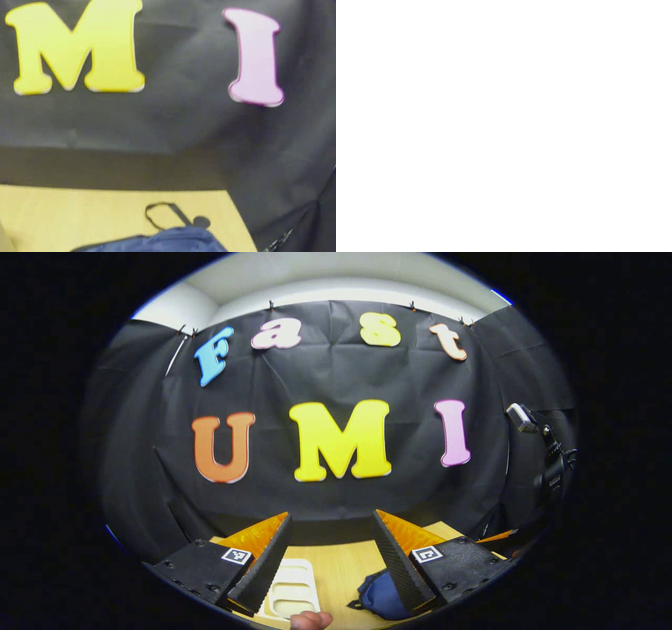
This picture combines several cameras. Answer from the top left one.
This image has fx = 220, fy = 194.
The spot at [199, 212] vs the spot at [85, 100], which is nearer the lens? the spot at [85, 100]
In the actual world, the spot at [44, 195] is how far from the wooden table @ [88, 211]? 180mm
Is the gap between the camera and the wooden table @ [88, 211] smaller than 400mm? (yes/no) no
How much farther off is the spot at [44, 195] than the spot at [99, 236]? 124mm
What's the camera depth reading for the spot at [54, 102]? 531mm
Compute the depth of the spot at [2, 146] in camera coordinates. 541mm
How far does the camera sit from the spot at [124, 174]? 652mm
